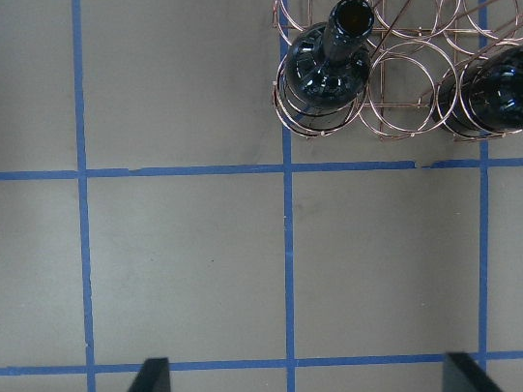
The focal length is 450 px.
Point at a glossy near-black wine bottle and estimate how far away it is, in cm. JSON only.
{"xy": [327, 62], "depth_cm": 33.9}
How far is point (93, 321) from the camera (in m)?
0.542
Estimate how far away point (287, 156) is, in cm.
53.4
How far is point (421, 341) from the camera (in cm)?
55.0
